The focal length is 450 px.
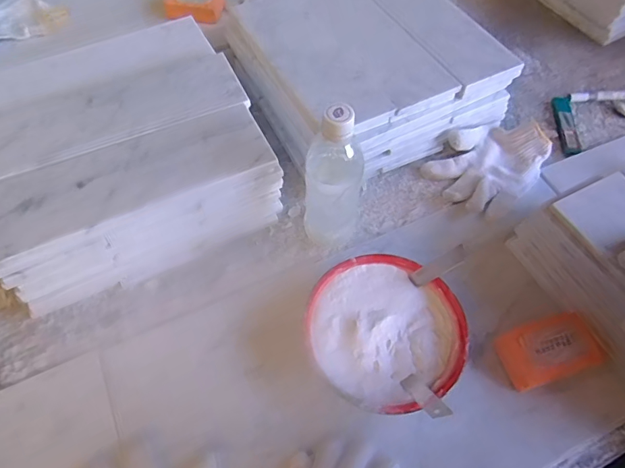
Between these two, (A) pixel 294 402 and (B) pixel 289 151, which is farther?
(B) pixel 289 151

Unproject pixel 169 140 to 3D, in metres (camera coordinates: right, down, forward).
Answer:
(-0.161, -0.106, 0.509)

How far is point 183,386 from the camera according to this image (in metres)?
0.477

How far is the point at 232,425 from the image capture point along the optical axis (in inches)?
18.01

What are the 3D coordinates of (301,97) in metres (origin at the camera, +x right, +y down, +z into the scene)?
(-0.014, -0.178, 0.586)

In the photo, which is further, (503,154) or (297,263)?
(503,154)

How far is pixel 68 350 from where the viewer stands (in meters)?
0.511

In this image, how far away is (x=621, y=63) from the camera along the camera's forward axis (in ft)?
2.504

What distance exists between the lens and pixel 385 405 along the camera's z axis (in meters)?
0.450

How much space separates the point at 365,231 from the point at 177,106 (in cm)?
28.0

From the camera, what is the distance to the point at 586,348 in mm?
474

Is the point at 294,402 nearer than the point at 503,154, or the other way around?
the point at 294,402

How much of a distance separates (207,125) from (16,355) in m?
0.338

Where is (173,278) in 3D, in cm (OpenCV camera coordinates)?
(-16.9, 5.5, 54.8)

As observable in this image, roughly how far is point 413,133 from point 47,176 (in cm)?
44.4

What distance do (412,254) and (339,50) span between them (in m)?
0.305

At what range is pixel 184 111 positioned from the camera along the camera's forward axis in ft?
1.746

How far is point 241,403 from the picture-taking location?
47.0 cm

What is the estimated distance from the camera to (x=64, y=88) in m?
0.551

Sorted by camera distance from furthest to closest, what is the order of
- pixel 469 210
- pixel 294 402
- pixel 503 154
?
pixel 503 154
pixel 469 210
pixel 294 402

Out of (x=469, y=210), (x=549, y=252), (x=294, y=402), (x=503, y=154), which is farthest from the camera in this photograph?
(x=503, y=154)

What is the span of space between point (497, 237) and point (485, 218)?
30mm

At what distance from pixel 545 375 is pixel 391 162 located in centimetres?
31.9
